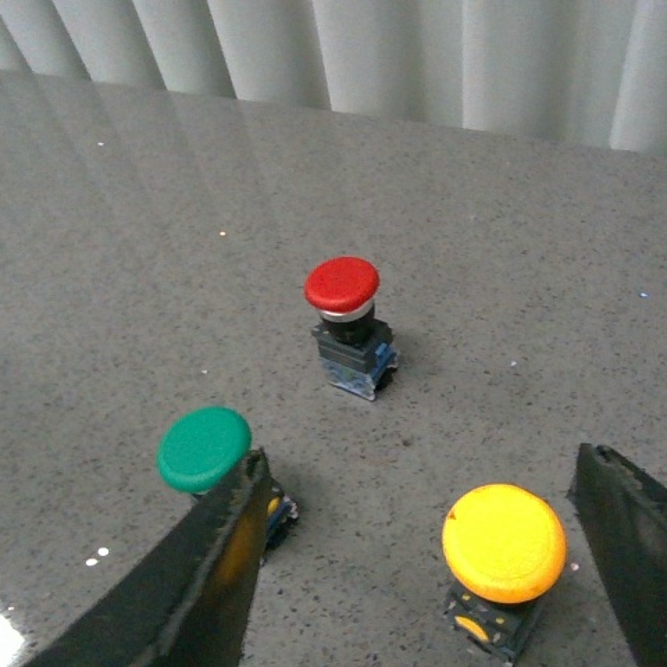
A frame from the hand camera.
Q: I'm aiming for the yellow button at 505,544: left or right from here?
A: right
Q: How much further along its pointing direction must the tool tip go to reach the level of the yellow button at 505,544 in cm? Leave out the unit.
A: 4.1
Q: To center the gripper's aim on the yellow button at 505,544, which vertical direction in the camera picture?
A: down
